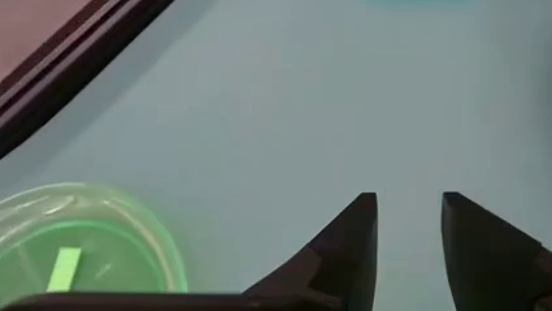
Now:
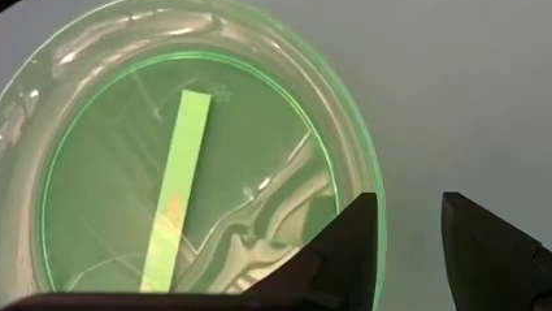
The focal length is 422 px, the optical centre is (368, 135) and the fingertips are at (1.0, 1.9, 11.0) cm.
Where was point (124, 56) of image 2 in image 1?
[12, 234]
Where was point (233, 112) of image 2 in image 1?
[97, 259]
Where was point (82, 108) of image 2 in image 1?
out of view
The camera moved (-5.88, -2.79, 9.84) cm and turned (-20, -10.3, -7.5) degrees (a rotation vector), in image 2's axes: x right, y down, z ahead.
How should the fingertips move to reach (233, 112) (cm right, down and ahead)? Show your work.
Match in image 1: (97, 259)
Lens distortion: too large to triangulate
Depth by eye ≈ 15.0 cm
Right of the camera = (x − centre x) × depth ÷ focal length = (233 − 368) × 15.0 ÷ 422 = -4.8 cm
Down from the camera = (y − centre y) × depth ÷ focal length = (112 − 135) × 15.0 ÷ 422 = -0.8 cm
From the fingertips = (right, down, depth) − fingertips = (-4.8, -0.8, 15.0) − (1.0, 1.9, 11.0) = (-5.8, -2.7, 4.0) cm
Is that point where the fingertips would close? no
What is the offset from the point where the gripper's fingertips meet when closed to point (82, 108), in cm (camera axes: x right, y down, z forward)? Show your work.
Match in image 1: out of view, so can't triangulate
Depth by eye ≈ 16.3 cm
Right of the camera ≈ -11.2 cm
Down from the camera ≈ -1.1 cm
From the fingertips = (right, down, depth) − fingertips = (-11.2, -1.1, 16.3) − (1.0, 1.9, 11.0) = (-12.2, -3.0, 5.3) cm
Is that point where the fingertips would close? no
